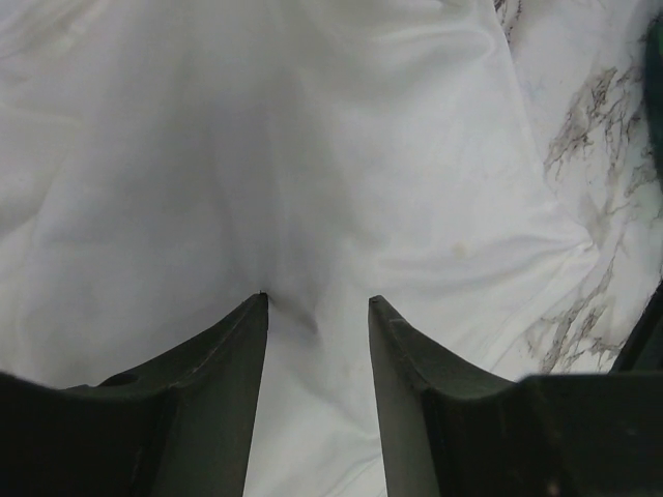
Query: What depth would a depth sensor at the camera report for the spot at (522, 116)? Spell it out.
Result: twenty-five centimetres
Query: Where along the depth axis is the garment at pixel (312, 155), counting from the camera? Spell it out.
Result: eighteen centimetres
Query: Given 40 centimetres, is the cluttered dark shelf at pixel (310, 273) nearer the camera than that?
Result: no cluttered dark shelf in this image
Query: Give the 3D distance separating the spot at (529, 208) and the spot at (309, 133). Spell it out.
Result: sixteen centimetres
